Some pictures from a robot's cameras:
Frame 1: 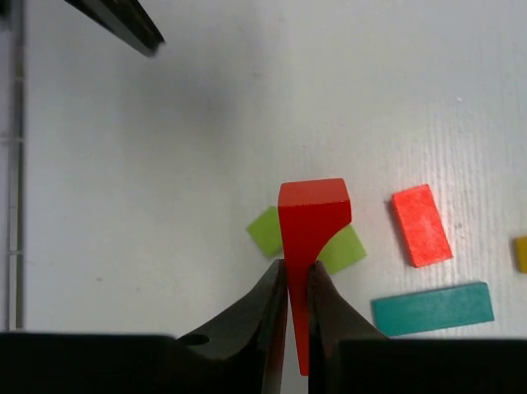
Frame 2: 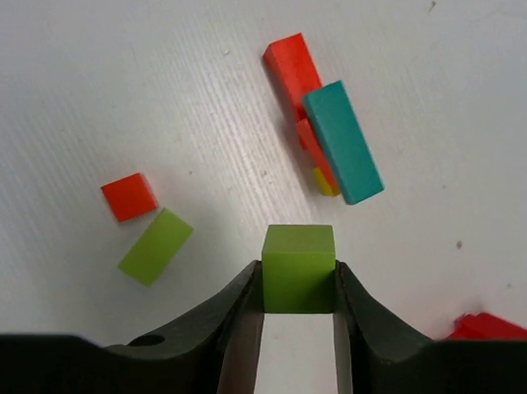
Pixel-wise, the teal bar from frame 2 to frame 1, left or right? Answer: Right
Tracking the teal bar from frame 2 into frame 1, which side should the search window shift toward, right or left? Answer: Right
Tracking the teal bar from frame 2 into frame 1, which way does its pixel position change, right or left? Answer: Right
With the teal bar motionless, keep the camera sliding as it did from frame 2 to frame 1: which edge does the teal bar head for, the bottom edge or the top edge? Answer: The bottom edge
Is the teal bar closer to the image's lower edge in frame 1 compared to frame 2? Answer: Yes
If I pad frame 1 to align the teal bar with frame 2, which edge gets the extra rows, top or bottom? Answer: Bottom
